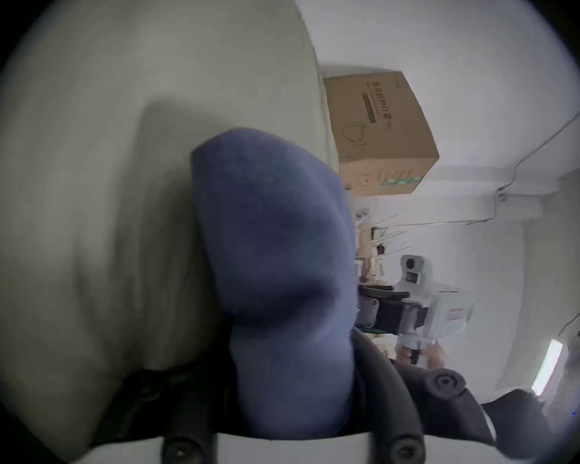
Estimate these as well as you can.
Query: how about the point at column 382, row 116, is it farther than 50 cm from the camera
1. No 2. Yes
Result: 2. Yes
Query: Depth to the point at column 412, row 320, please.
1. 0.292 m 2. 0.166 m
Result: 2. 0.166 m
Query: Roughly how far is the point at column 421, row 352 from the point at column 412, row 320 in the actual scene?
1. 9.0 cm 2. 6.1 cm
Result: 1. 9.0 cm
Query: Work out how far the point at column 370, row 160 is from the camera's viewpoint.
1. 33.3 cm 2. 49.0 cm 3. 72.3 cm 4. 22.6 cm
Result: 3. 72.3 cm
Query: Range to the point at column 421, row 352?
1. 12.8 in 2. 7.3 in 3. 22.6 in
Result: 2. 7.3 in
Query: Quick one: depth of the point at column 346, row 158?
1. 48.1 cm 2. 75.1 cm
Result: 2. 75.1 cm
